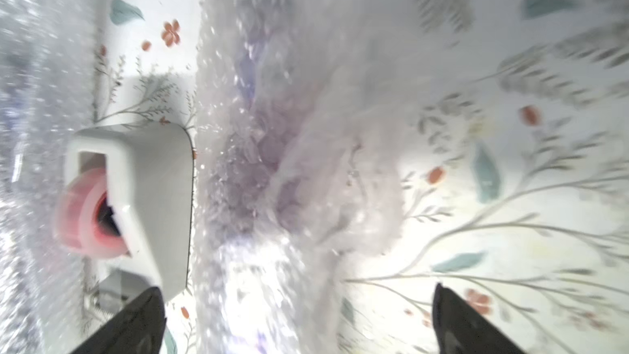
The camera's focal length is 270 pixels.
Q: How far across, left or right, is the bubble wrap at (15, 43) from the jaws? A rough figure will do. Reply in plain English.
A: Approximately 181 millimetres to the left.
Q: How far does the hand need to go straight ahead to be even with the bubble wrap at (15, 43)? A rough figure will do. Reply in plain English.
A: I'd say 116 millimetres.
